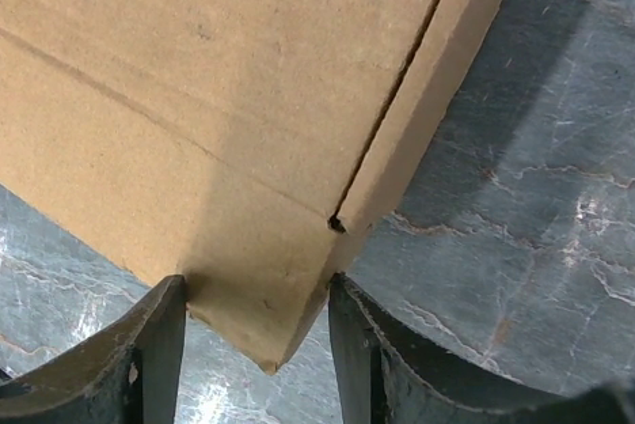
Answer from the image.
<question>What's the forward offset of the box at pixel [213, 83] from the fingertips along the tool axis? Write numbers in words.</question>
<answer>Three centimetres</answer>
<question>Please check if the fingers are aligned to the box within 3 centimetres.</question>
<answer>No</answer>
